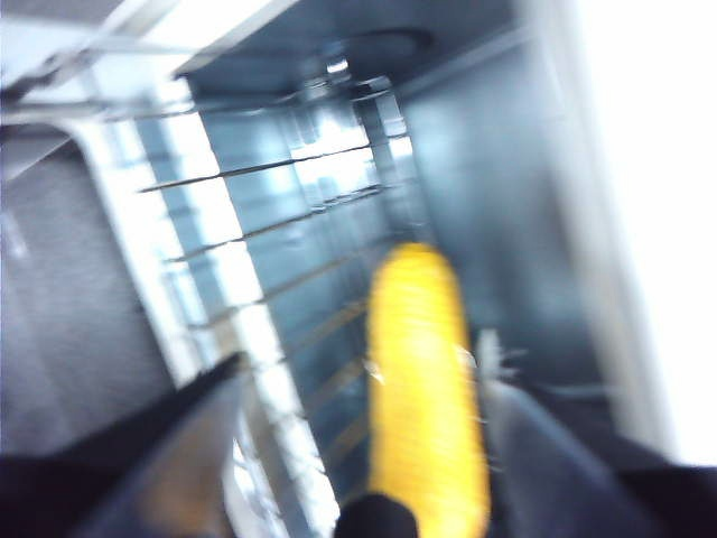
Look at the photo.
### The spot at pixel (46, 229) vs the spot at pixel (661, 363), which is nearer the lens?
the spot at pixel (661, 363)

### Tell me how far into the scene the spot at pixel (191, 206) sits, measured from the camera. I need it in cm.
22.2 centimeters

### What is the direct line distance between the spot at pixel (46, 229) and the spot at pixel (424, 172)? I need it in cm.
18.0 centimeters

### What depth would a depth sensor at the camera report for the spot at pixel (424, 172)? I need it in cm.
27.6 centimeters

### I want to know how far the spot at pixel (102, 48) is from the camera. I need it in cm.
19.6 centimeters

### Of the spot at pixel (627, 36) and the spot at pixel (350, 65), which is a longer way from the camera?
the spot at pixel (350, 65)

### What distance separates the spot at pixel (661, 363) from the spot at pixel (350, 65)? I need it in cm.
17.7 centimeters

